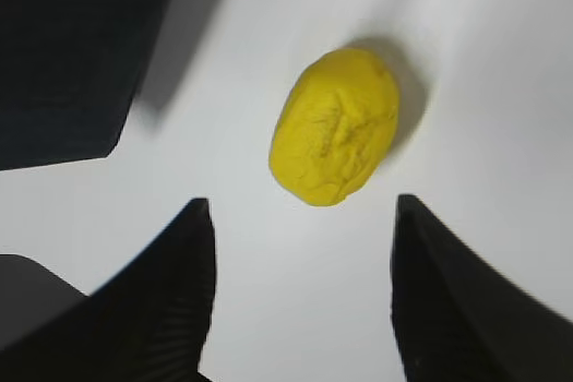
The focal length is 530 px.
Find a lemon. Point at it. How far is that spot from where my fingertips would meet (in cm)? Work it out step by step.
Where the fingertips would meet: at (298, 233), depth ≈ 12.1 cm
Lemon: at (334, 127), depth ≈ 19.6 cm
Forward = object depth − fingertip depth = 19.6 − 12.1 = 7.5 cm
Right of the fingertips ≈ 1.2 cm
Down from the fingertips ≈ -2.3 cm
Straight-line distance = √(forward² + right² + down²) = √(7.5² + 1.2² + (-2.3)²) = 7.9 cm
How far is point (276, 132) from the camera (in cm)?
20.7
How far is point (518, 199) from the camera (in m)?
0.219
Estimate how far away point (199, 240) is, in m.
0.102
